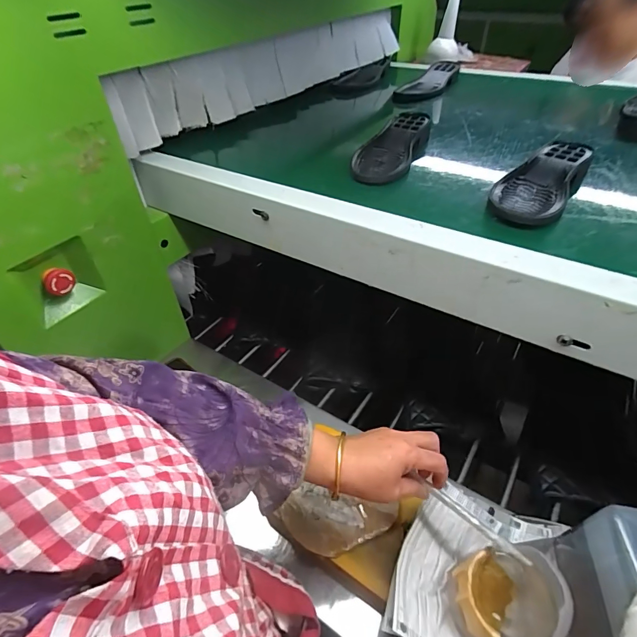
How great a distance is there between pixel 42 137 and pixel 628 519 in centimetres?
71.7

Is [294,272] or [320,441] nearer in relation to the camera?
[320,441]

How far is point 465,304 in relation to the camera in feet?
1.367

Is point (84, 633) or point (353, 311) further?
point (353, 311)

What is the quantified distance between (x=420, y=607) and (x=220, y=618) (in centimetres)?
27.0

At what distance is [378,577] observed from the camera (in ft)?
1.477

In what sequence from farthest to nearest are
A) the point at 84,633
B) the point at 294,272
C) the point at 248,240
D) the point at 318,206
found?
the point at 294,272, the point at 248,240, the point at 318,206, the point at 84,633

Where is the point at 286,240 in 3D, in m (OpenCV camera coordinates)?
(-0.042, -0.103, 0.517)

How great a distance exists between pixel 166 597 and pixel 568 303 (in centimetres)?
37.5

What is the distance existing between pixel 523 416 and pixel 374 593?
0.642 metres

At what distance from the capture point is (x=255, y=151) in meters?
0.803

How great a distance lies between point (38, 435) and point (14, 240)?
1.288ft

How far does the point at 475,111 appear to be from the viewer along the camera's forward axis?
73.5cm

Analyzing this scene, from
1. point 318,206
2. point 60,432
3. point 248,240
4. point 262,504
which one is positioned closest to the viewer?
point 60,432

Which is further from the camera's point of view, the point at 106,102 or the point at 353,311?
the point at 353,311

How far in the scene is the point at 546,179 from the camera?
484 millimetres

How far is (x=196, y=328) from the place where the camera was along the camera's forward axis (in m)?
0.894

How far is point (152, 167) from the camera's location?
0.602 m

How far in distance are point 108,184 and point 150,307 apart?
23.0 centimetres

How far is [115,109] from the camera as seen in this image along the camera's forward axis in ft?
1.766

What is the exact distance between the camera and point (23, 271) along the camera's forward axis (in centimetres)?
50.9

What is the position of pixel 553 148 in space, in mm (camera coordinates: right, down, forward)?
(315, -228, 527)

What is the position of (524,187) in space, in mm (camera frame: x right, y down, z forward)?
(253, -161, 481)
